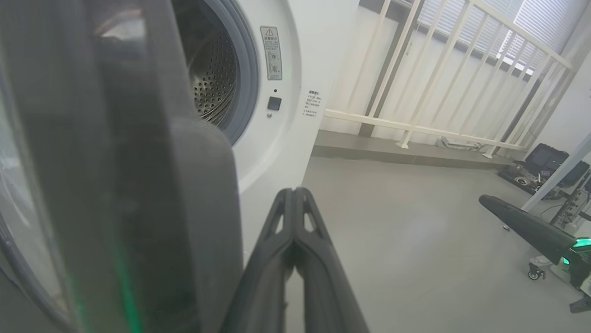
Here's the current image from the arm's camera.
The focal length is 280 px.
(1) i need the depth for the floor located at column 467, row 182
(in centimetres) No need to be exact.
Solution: Looks like 165 centimetres.
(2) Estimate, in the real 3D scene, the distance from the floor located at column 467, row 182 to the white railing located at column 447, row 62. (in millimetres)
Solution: approx 710 millimetres
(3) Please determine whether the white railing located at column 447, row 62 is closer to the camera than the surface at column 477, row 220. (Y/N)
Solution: N
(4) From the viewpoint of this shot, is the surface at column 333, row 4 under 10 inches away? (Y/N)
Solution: N
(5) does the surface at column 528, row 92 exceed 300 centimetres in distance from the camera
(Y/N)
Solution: N
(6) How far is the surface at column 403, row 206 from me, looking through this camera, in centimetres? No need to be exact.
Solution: That's 121 centimetres.
